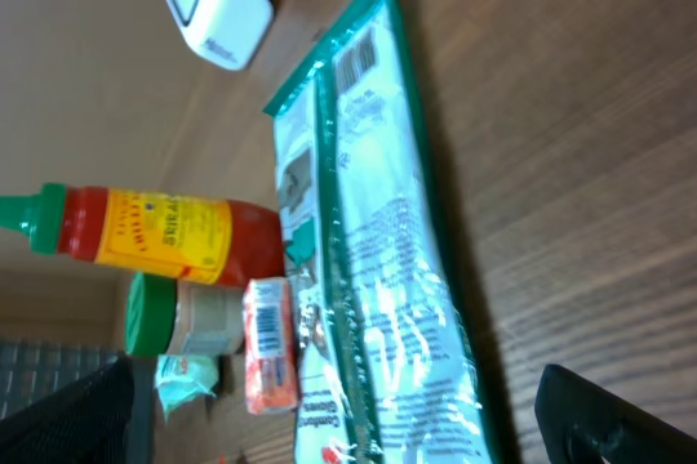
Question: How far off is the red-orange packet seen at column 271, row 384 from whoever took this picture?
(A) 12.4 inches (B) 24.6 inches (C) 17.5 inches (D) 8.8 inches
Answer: D

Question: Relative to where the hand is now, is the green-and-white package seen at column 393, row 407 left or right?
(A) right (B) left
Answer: A

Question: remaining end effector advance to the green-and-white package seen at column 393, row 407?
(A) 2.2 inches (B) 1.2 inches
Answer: A

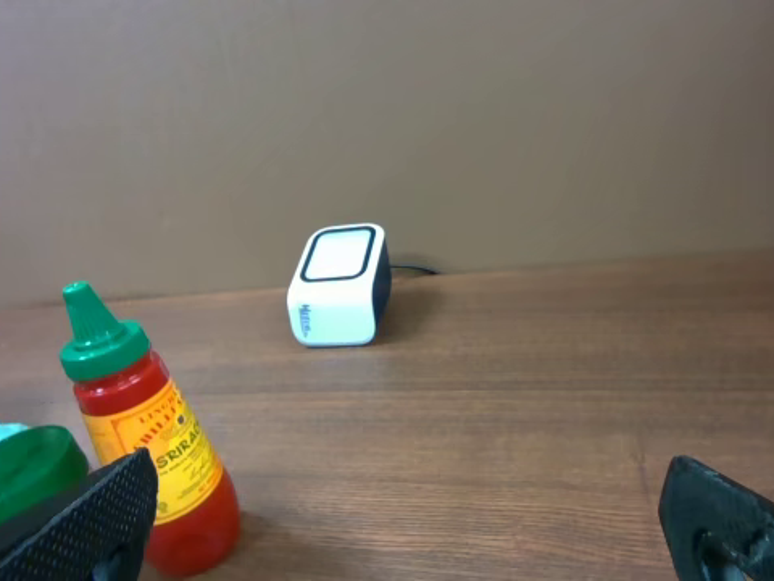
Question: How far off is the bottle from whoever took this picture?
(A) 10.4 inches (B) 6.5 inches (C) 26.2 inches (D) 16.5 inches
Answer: A

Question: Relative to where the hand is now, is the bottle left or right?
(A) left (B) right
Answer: A

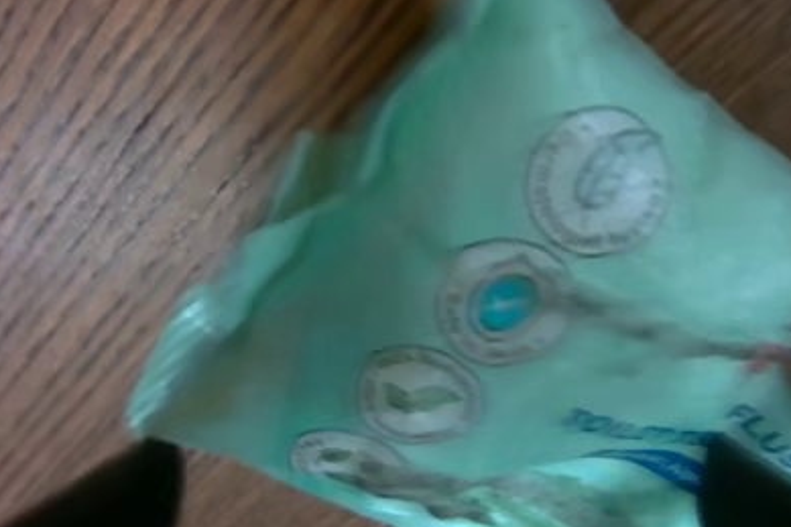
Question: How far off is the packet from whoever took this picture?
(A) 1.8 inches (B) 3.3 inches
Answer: B

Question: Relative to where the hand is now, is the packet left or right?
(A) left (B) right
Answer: B

